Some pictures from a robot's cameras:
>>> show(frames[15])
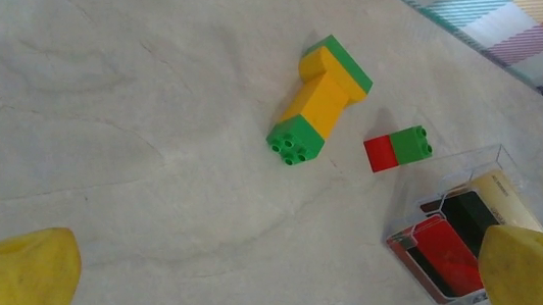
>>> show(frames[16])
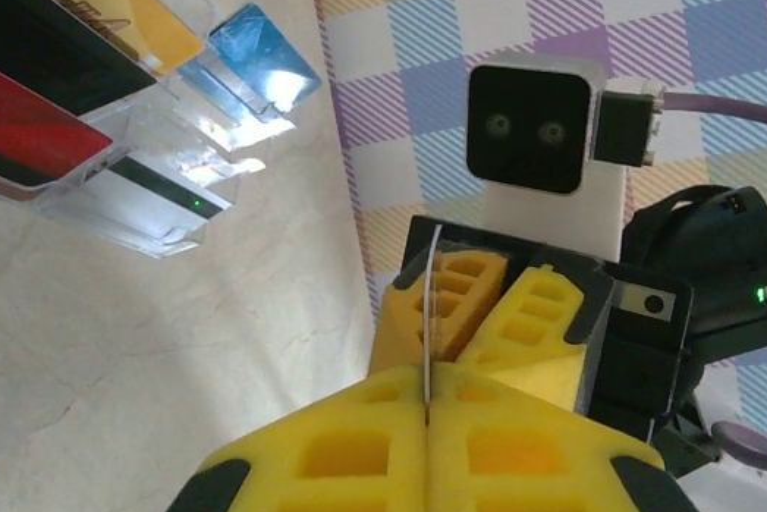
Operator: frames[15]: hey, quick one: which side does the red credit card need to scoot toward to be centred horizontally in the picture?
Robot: left
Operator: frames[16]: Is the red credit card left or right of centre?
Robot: left
